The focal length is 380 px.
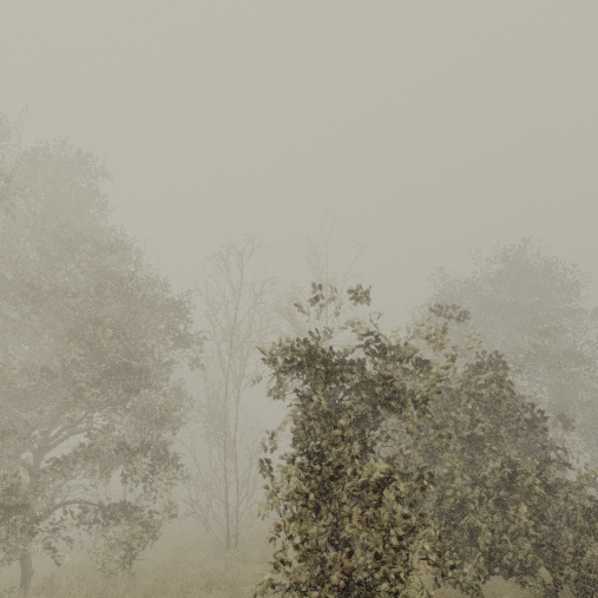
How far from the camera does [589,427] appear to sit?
18221mm

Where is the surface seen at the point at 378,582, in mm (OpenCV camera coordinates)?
(1066, 3857, 5246)

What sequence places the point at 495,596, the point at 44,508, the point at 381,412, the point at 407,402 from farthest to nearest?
the point at 44,508 → the point at 495,596 → the point at 381,412 → the point at 407,402

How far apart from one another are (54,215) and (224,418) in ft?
34.7

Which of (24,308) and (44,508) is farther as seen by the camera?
(44,508)

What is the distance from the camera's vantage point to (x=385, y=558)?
5299 mm

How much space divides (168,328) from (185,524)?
805 inches

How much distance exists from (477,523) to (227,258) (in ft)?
39.7

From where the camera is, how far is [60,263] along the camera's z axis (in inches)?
432

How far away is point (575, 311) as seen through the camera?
809 inches

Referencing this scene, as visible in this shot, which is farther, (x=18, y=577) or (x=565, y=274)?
(x=565, y=274)

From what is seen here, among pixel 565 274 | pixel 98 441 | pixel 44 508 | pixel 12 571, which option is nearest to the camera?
pixel 98 441

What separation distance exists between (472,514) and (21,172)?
16.6m

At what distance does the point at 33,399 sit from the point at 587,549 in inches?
640

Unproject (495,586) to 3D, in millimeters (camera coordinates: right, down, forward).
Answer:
(4380, 6429, 8695)

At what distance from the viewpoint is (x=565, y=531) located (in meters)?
7.81

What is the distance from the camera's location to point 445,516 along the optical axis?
8317 mm

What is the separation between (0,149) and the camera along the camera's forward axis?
13.2 meters

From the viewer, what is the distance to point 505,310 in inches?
889

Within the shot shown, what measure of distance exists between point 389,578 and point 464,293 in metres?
19.0

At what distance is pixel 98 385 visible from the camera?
9.96 m

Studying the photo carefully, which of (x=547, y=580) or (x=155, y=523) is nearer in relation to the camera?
(x=547, y=580)

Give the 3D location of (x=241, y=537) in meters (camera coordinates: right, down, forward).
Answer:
(-2.91, 11.88, 18.92)
